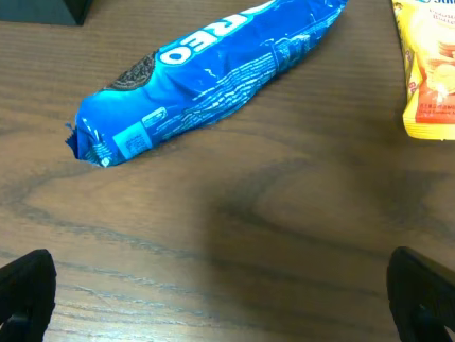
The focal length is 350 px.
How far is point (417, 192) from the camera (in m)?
0.197
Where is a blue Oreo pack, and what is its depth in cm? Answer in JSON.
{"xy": [210, 71], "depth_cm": 19.4}
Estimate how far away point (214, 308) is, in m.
0.180
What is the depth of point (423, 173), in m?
0.201
